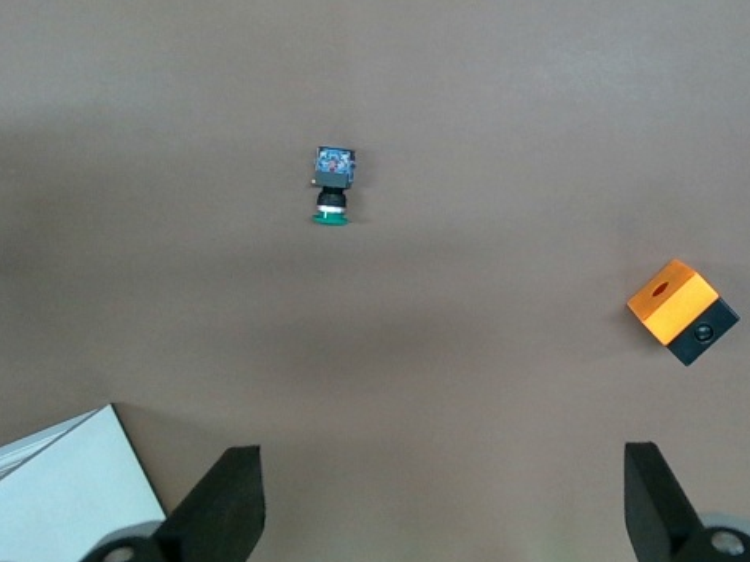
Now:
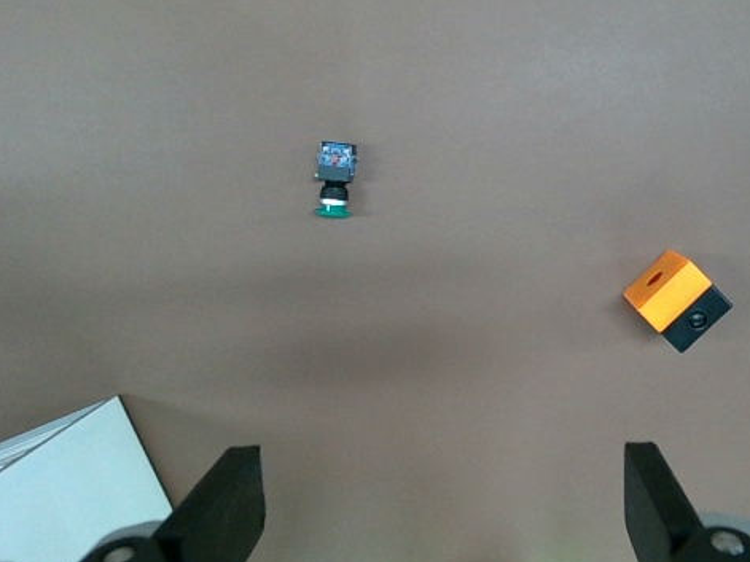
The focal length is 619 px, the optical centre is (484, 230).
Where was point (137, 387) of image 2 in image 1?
[131, 395]
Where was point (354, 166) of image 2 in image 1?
[352, 172]
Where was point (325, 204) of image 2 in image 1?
[322, 211]
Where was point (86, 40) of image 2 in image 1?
[76, 41]
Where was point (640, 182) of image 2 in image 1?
[646, 189]
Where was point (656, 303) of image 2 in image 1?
[662, 315]
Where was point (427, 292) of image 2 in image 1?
[427, 300]
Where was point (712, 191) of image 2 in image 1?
[720, 200]
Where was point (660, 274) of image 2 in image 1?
[665, 285]
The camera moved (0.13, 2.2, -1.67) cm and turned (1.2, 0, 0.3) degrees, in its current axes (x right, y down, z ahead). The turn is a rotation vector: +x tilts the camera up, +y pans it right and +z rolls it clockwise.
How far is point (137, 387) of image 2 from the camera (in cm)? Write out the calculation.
Match in image 1: (131, 395)
Lens distortion: small
Corrected for the turn = (131, 395) rotated by (-1.2, 0, -0.3) degrees = (130, 411)
Parallax in y = 411 - 387 = 24 px
Pixels from centre = 411 - 230 = 181 px
Depth = (focal length * move down - pixels from centre * move ahead) / parallax = (619 * 2.2 - 181 * (-1.67)) / 24 = (1361.8 - (-302.27)) / 24 = 1664.07 / 24 = 69.3 cm
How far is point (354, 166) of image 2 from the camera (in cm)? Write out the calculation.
Match in image 1: (352, 172)
Lens distortion: small
Corrected for the turn = (352, 172) rotated by (-1.2, 0, -0.3) degrees = (352, 186)
Parallax in y = 186 - 166 = 20 px
Pixels from centre = 186 - 230 = -44 px
Depth = (focal length * move down - pixels from centre * move ahead) / parallax = (619 * 2.2 - (-44) * (-1.67)) / 20 = (1361.8 - 73.48) / 20 = 1288.32 / 20 = 64.4 cm
